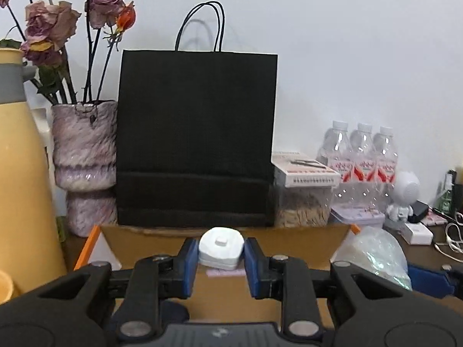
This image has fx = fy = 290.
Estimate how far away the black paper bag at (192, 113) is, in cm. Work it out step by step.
Physical size ≈ 24.7 cm
Opposite edges: (117, 112), (273, 116)
Size in the image = √((273 − 117)² + (116 − 112)²) = 156 px
Distance from the camera = focal length × physical size / size in the image = 290 × 24.7 / 156 = 45.9 cm
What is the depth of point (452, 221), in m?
0.544
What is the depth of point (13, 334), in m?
0.046
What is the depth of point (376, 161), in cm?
55.3
